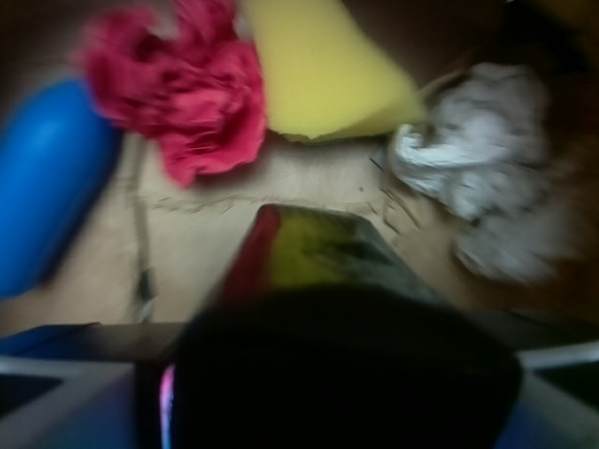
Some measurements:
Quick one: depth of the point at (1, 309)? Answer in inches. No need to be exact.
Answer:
I'd say 5 inches.
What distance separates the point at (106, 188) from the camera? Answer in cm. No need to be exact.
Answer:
Estimated at 11 centimeters.
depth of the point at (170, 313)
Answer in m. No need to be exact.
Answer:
Estimated at 0.12 meters.
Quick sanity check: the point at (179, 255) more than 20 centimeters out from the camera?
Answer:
No.
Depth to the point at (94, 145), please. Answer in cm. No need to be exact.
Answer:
10 centimeters.
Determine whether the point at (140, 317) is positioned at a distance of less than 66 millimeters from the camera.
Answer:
No.
